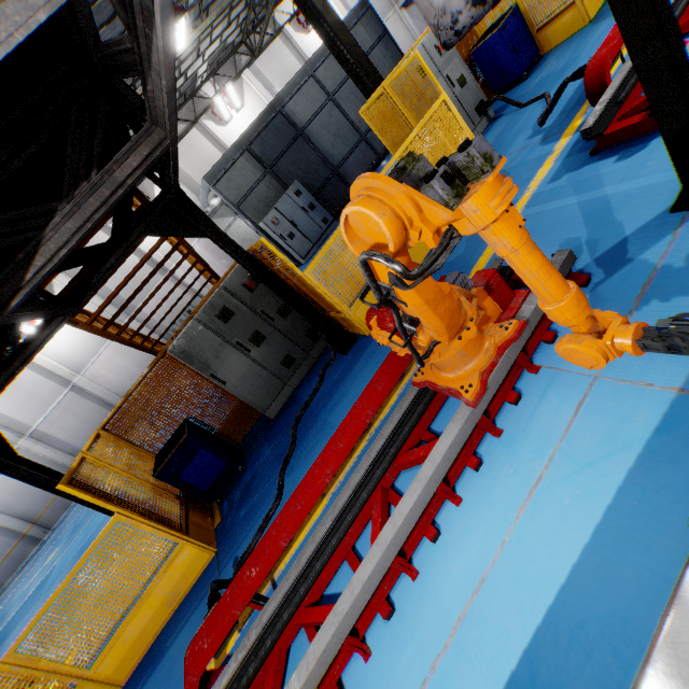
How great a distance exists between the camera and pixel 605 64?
4281 mm

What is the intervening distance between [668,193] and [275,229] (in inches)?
447

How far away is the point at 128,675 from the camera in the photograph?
15.5 feet

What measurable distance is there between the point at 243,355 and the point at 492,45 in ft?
28.2

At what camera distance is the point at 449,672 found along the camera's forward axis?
213 centimetres

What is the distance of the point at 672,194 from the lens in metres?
3.08

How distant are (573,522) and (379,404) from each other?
1.76 m

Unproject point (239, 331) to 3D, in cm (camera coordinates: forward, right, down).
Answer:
(603, -184, -24)

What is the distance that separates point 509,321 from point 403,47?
101 ft

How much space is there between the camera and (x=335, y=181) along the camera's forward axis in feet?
46.2

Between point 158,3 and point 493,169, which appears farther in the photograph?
point 158,3

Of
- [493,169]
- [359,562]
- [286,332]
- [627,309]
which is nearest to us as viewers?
[493,169]

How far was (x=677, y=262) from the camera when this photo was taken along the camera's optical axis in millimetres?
2670

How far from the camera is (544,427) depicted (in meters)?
2.64

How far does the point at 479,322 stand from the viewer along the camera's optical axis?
9.86ft

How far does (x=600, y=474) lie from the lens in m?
2.19

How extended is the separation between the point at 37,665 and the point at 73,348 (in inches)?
736

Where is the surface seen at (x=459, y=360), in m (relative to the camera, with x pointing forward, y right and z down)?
(2.86, 0.95, 0.13)

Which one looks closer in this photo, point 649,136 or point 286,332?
point 649,136

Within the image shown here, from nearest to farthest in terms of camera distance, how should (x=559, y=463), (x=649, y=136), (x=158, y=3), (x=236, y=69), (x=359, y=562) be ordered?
(x=158, y=3) < (x=559, y=463) < (x=359, y=562) < (x=649, y=136) < (x=236, y=69)

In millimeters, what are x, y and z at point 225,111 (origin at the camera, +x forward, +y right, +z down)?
(20250, -6993, -13700)

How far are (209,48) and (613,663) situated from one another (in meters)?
24.7
